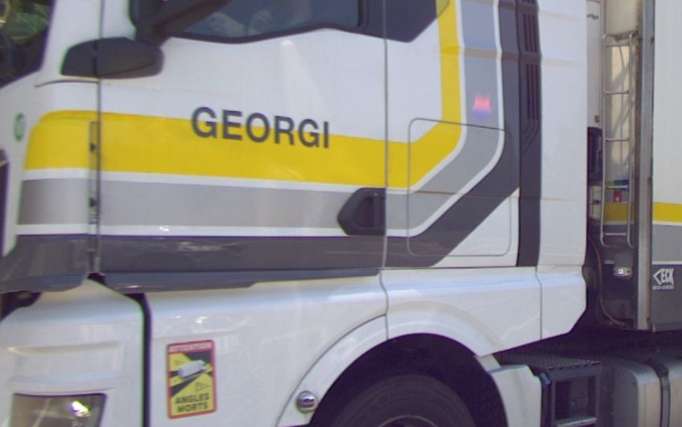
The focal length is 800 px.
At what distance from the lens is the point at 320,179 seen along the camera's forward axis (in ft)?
10.4

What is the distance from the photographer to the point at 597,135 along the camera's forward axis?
160 inches

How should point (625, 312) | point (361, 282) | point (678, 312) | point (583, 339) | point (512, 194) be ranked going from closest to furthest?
point (361, 282) < point (512, 194) < point (678, 312) < point (625, 312) < point (583, 339)

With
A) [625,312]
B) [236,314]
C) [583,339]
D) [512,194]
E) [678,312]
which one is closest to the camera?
[236,314]

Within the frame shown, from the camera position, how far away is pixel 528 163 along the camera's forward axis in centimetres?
373

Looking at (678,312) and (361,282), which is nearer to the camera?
(361,282)

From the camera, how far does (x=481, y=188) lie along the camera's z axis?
3.51 m

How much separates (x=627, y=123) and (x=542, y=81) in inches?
39.5

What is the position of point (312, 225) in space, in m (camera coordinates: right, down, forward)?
(-0.10, 0.05, 3.15)

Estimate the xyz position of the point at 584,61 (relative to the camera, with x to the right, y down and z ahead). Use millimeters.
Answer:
(1236, -745, 3963)

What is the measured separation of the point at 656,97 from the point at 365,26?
2281 millimetres

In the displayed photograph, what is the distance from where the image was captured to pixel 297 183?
10.3 feet

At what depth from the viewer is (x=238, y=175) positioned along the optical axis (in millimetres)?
3042

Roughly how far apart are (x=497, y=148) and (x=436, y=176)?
1.31ft

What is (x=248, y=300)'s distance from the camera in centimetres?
310

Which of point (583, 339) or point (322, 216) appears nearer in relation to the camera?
point (322, 216)

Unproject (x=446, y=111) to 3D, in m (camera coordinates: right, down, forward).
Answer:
(0.47, -0.43, 3.53)

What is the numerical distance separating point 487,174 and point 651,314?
1.51 meters

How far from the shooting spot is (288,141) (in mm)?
3134

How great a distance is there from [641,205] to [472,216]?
152 cm

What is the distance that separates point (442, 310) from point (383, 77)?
991mm

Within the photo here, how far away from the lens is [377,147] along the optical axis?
3.31 meters

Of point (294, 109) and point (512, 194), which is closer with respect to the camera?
point (294, 109)
